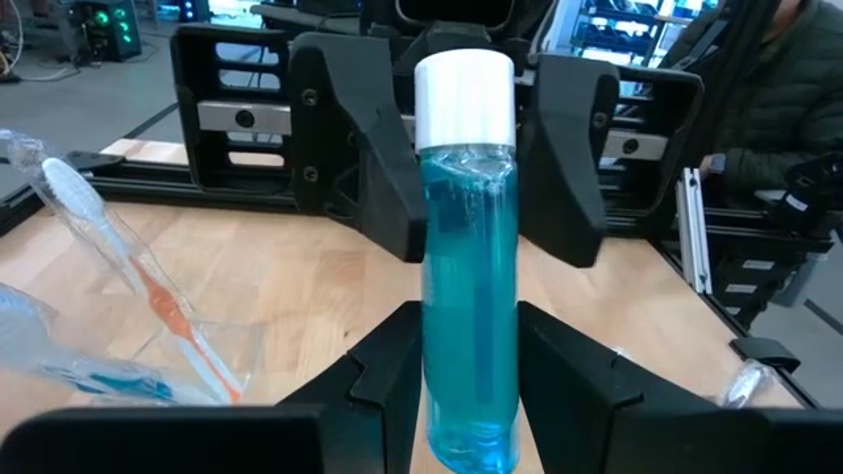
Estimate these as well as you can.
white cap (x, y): (464, 96)
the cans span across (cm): No cans visible.
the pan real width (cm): Not in this picture.
